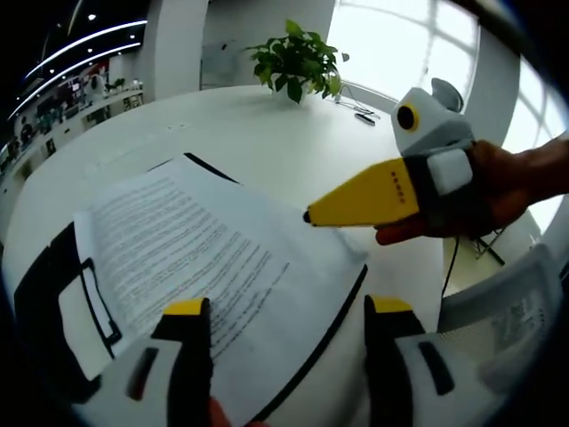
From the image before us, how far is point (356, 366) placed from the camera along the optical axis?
0.104 meters

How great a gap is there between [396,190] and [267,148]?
0.949 ft

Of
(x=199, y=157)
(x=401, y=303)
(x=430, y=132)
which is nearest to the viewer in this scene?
(x=401, y=303)

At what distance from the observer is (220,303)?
12.1cm

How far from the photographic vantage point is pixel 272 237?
170mm

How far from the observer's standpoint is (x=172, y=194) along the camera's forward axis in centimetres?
19.6

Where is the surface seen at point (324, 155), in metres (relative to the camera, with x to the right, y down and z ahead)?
(0.074, -0.114, 0.347)

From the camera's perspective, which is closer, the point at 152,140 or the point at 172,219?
the point at 172,219

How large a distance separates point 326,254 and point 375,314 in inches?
3.61

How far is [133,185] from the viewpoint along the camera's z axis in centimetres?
19.4

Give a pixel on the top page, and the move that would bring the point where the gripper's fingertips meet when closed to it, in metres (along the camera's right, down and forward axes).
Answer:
(205,258), offset (-0.072, -0.021, 0.030)

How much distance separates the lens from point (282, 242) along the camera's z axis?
0.551 ft

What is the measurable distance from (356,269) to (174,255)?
6.66 inches

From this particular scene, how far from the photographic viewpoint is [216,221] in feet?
0.582

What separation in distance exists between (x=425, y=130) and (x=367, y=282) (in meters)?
0.149

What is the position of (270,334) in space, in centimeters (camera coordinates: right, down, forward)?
(-1.1, 8.3, 11.0)

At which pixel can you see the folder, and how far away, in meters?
(341, 318), 0.135 meters

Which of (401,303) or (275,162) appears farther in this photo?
(275,162)

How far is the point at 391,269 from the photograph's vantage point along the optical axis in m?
0.178
